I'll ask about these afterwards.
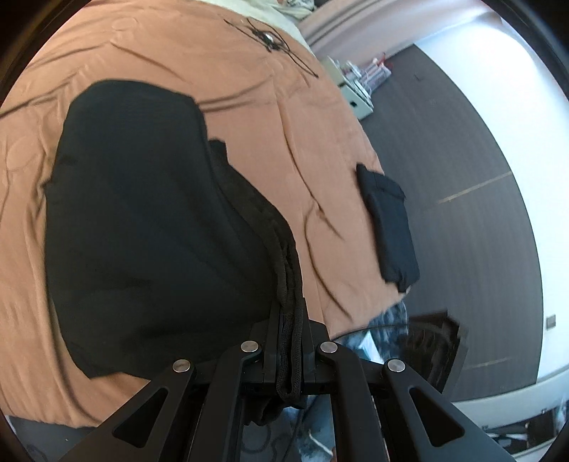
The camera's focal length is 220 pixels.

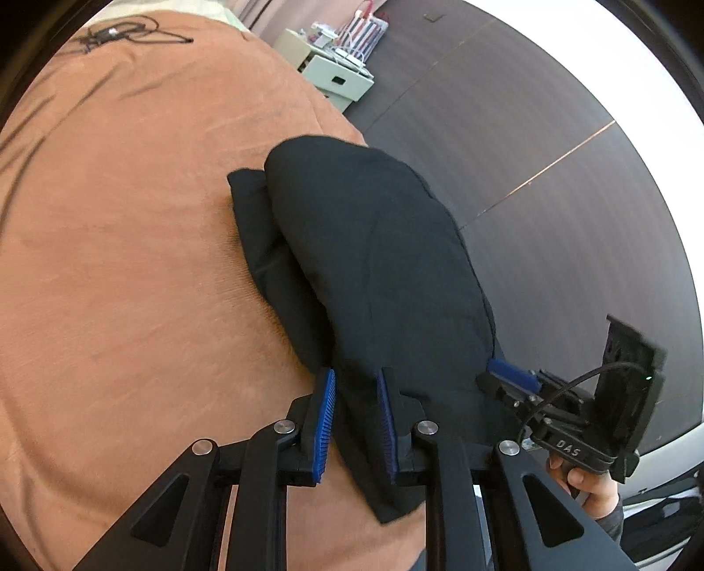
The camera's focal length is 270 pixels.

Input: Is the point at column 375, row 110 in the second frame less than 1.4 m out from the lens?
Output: yes
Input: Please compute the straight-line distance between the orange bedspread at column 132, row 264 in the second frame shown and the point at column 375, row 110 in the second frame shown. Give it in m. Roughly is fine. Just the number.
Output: 1.29
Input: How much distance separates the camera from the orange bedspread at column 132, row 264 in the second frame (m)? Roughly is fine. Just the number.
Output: 0.11
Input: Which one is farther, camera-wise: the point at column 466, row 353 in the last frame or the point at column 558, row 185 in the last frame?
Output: point at column 558, row 185 in the last frame
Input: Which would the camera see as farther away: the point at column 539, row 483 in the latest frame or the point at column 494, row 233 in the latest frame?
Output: point at column 494, row 233 in the latest frame
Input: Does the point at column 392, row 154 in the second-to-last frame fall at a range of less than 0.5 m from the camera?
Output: no
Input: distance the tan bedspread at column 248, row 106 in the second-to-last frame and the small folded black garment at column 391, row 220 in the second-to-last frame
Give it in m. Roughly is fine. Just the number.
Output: 0.38
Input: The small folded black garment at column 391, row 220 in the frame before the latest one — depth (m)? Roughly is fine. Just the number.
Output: 0.45
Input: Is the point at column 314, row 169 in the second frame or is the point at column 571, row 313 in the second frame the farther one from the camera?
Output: point at column 571, row 313 in the second frame
